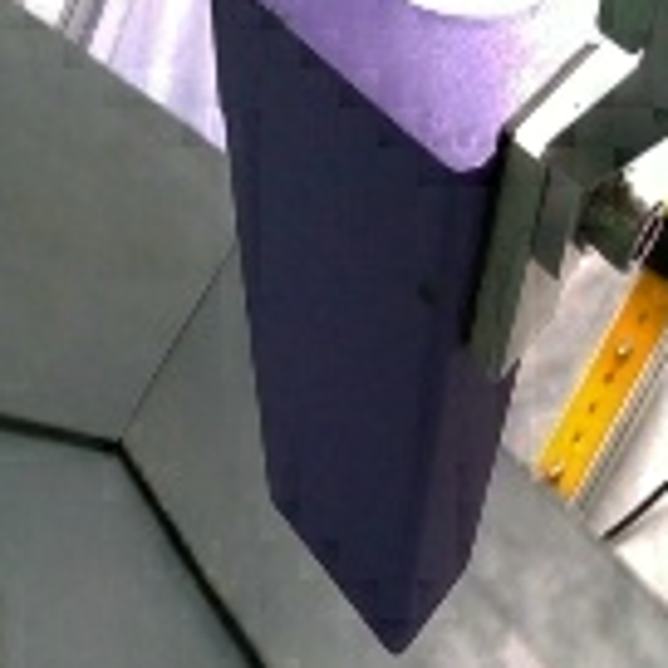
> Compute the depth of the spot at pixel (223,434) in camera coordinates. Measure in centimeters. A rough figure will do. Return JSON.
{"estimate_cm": 53}
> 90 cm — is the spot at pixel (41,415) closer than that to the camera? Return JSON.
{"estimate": true}
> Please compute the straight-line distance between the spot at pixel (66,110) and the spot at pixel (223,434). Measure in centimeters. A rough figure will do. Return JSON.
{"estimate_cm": 20}
